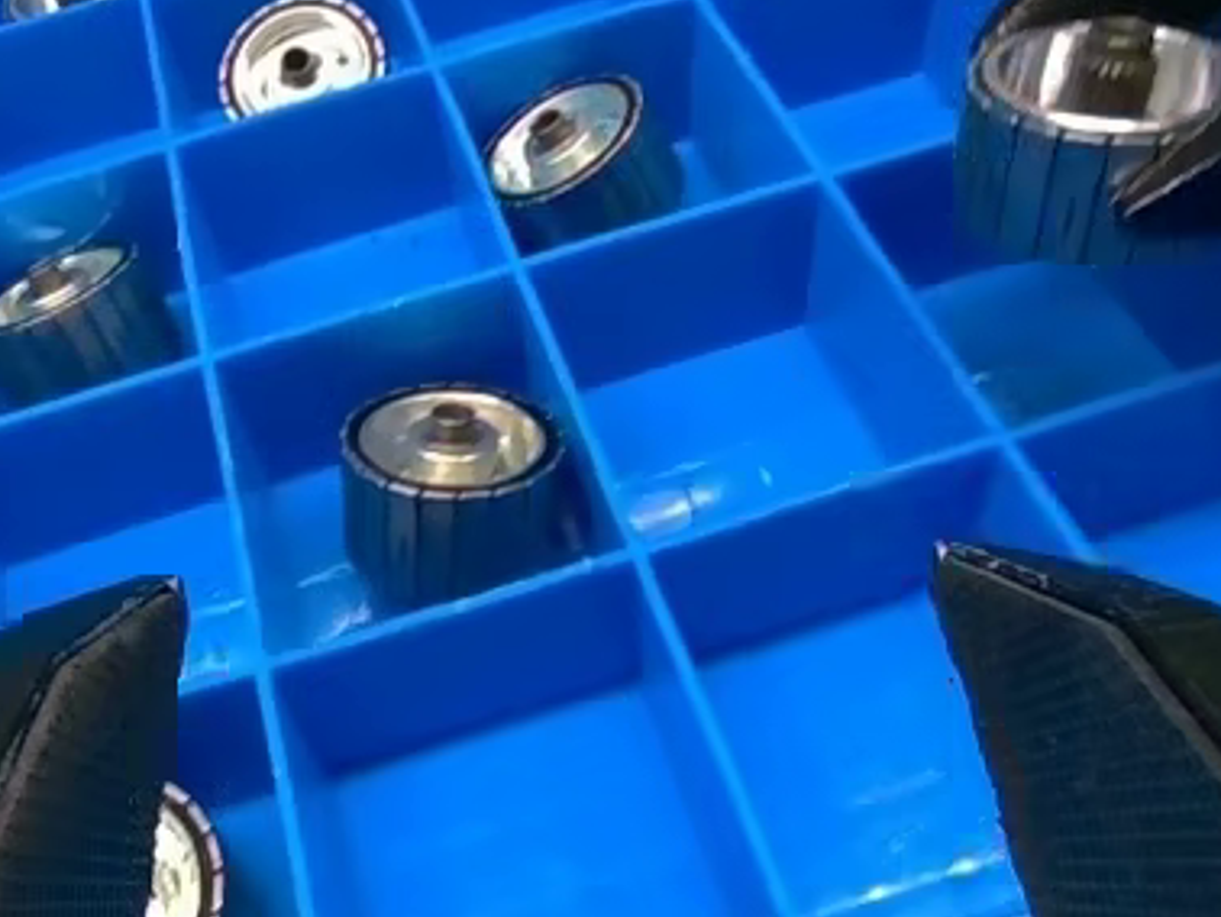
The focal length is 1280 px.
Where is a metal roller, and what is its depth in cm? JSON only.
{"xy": [1077, 104], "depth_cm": 15.6}
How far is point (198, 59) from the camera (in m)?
0.269
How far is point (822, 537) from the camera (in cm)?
17.2
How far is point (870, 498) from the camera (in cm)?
16.8
